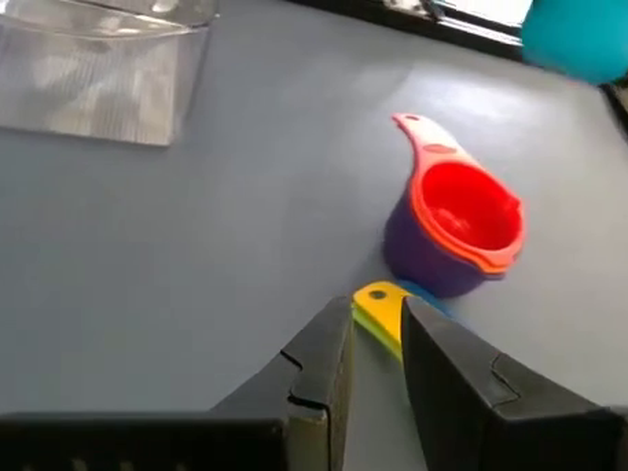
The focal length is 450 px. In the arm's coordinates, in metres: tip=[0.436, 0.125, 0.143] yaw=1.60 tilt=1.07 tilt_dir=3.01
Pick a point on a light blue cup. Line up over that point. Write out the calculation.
Light blue cup: pixel (586, 36)
Going straight down, the gripper lands at: (288, 462)
Gap right in the image ≈ 0.111 m
Gap up in the image ≈ 0.169 m
Image right, in the arm's axes = (cos(yaw), sin(yaw)) = (cos(1.60), sin(1.60)) = (-0.029, 1.000)
Image up, in the arm's axes = (-sin(yaw), cos(yaw)) = (-1.000, -0.029)
Move = gap right · image right + gap up · image up = 0.111 · (-0.029, 1.000) + 0.169 · (-1.000, -0.029) = (-0.172, 0.106) m
Goal = tip + move = (0.436, 0.125) + (-0.172, 0.106) = (0.264, 0.231) m
Distance to move = √((-0.172)² + 0.106²) = 0.202 m
Already lined up (within 0.02 m)? 0.202 ≥ 0.02, so no
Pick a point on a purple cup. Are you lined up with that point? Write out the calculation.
Purple cup: pixel (421, 262)
Going straight down, the gripper lands at: (288, 462)
Gap right in the image ≈ 0.068 m
Gap up in the image ≈ 0.111 m
Image right, in the arm's axes = (cos(yaw), sin(yaw)) = (cos(1.60), sin(1.60)) = (-0.029, 1.000)
Image up, in the arm's axes = (-sin(yaw), cos(yaw)) = (-1.000, -0.029)
Move = gap right · image right + gap up · image up = 0.068 · (-0.029, 1.000) + 0.111 · (-1.000, -0.029) = (-0.113, 0.065) m
Goal = tip + move = (0.436, 0.125) + (-0.113, 0.065) = (0.323, 0.190) m
Distance to move = √((-0.113)² + 0.065²) = 0.130 m
Lined up (within 0.02 m)? 0.130 ≥ 0.02, so no
